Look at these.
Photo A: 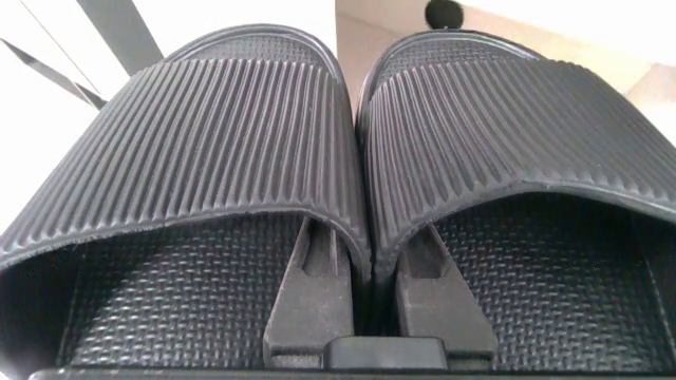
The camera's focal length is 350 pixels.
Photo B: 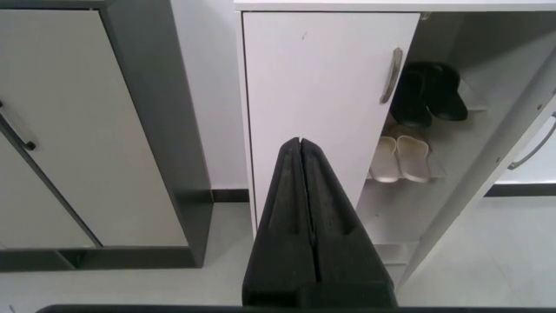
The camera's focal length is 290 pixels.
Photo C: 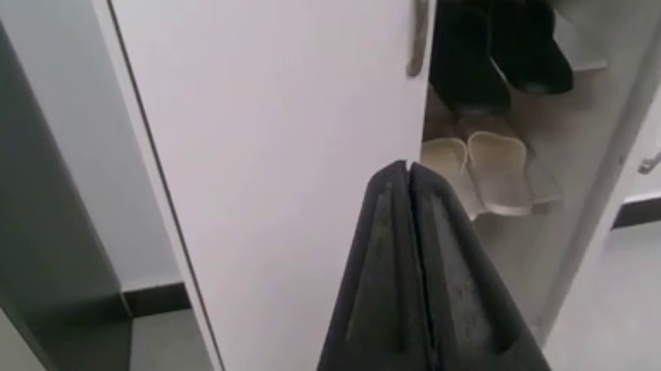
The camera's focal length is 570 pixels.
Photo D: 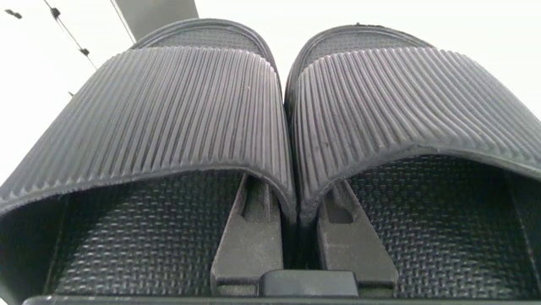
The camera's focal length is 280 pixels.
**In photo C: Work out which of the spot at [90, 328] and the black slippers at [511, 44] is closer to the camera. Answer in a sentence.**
That's the black slippers at [511, 44].

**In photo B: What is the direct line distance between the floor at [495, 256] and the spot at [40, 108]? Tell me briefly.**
56.9 in or so.

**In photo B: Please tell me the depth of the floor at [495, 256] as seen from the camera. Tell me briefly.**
About 41.7 in from the camera.

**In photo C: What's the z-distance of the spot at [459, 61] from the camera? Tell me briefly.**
Roughly 26.1 in.

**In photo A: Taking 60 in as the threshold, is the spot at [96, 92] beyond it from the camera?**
No.

